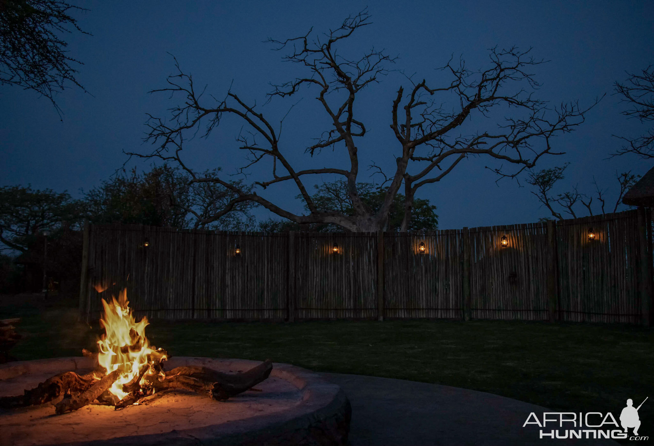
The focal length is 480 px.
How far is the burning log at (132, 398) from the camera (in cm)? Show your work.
Edges: (114, 406), (153, 387)
True size ≈ 27.4 cm
Size in pixels = sqrt((153 - 114)^2 + (406 - 387)^2) = 43 px
Distance = focal length * true size / size in pixels = 480 * 27.4 / 43 = 305.9 cm
